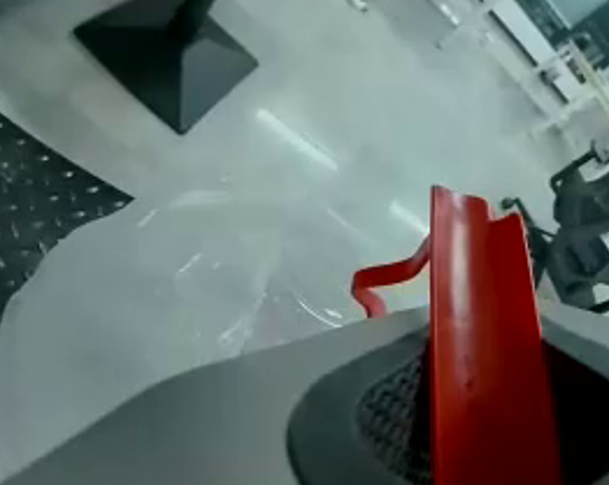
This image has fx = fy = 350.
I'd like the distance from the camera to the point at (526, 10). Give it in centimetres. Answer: 354.8 cm
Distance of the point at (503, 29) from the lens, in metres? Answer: 3.780 m
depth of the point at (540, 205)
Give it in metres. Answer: 2.081 m
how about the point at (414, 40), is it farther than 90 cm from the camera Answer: yes
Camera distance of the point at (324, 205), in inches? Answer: 46.1 in
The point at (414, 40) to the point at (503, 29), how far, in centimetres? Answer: 315.1 cm
